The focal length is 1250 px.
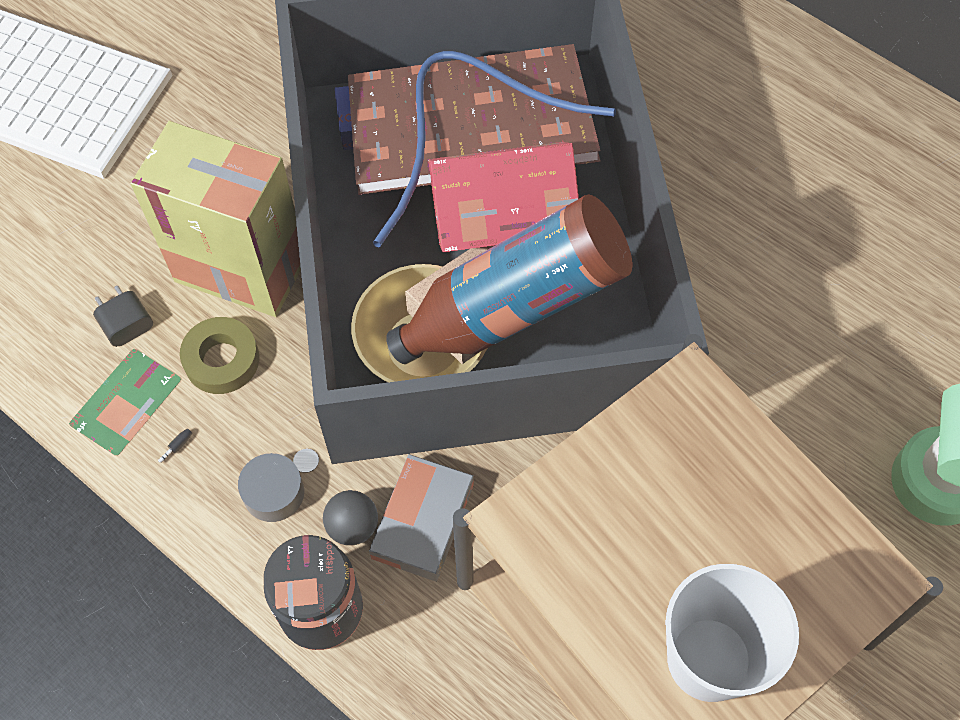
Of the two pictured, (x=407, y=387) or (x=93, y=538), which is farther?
(x=93, y=538)

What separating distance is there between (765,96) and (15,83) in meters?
0.72

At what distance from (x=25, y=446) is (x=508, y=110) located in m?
1.05

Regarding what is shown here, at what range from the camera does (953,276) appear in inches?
43.82

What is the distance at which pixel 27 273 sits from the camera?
1117mm

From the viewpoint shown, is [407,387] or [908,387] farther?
[908,387]

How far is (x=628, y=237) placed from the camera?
112.8 centimetres

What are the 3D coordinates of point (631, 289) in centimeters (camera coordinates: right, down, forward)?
(13.4, -6.2, 110.4)

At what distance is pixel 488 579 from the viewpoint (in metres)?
0.99

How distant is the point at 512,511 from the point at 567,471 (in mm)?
48

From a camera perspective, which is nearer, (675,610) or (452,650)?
(675,610)

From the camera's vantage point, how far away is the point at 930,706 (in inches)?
37.34

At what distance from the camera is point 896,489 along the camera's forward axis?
101.5 centimetres

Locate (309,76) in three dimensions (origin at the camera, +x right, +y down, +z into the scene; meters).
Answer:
(-0.162, -0.270, 1.189)

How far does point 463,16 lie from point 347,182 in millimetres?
185

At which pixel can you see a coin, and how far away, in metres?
(306, 460), 1.035 metres

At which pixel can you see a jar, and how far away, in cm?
[313, 592], 89.1 cm

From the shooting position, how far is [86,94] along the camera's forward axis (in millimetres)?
1183

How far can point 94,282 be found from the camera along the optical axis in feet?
3.65
